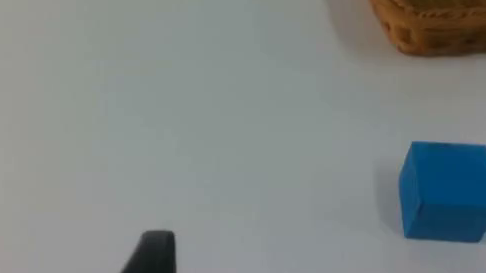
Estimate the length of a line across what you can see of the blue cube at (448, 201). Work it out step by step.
Actual span ~ 6.6 cm
Endpoints: (447, 240), (452, 143)
Span in the image = sqrt((452 - 447)**2 + (240 - 143)**2) = 97 px
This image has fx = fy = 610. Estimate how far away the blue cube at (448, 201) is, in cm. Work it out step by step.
Distance from the camera = focal length * actual span / span in the image = 610 * 6.6 / 97 = 41.5 cm
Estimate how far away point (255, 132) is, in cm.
49.5
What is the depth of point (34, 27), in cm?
59.1
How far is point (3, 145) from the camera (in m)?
0.50
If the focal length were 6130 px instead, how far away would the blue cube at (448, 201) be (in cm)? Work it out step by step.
Distance from the camera = focal length * actual span / span in the image = 6130 * 6.6 / 97 = 417.1 cm
